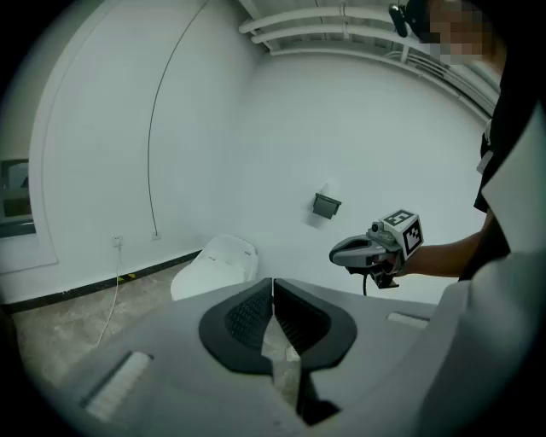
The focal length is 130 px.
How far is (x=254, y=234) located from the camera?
1.219m

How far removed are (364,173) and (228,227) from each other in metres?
1.333

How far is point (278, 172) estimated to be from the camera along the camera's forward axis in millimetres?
1026

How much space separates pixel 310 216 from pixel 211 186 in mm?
1091

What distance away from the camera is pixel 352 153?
0.763 meters

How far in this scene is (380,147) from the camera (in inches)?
26.34

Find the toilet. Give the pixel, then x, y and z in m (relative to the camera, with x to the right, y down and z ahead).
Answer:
[215,266], at (-0.400, 0.347, 0.821)

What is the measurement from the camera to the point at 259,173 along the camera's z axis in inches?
43.26

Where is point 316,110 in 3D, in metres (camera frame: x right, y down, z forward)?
(0.341, -0.826, 0.799)

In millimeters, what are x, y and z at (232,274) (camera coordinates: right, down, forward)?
(-273, 388, 807)

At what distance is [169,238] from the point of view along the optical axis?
105.6 centimetres

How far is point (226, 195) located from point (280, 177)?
2.017ft

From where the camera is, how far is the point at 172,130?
0.740 meters

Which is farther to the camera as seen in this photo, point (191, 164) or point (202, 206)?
point (202, 206)

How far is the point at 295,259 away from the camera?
108.0cm

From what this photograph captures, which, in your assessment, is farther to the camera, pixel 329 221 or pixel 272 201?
pixel 272 201

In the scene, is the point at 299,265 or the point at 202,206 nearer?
the point at 299,265

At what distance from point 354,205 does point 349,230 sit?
0.625 ft
